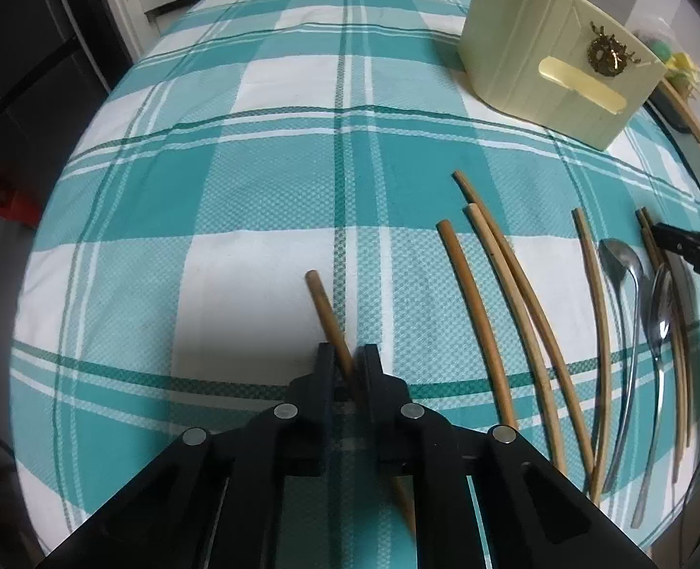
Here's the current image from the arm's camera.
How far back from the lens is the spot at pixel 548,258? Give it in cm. About 14.4 cm.
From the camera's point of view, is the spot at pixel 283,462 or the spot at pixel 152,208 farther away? The spot at pixel 152,208.
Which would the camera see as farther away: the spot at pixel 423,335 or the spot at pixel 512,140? The spot at pixel 512,140.
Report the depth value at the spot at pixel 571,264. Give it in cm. About 14.4 cm.
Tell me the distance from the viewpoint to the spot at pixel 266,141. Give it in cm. About 16.5 cm.
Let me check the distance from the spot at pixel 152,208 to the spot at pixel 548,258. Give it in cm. About 23.7 cm.
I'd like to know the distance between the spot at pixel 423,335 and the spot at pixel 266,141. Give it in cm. About 14.5 cm.
